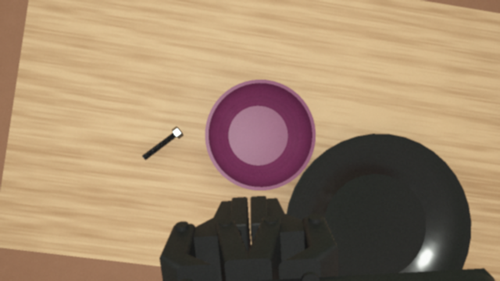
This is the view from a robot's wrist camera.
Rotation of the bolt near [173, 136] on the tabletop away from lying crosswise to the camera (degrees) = 37
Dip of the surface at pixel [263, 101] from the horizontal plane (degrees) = 43
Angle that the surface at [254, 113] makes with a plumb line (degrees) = 90
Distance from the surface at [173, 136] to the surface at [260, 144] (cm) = 7.9
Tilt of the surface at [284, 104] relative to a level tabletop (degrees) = 50
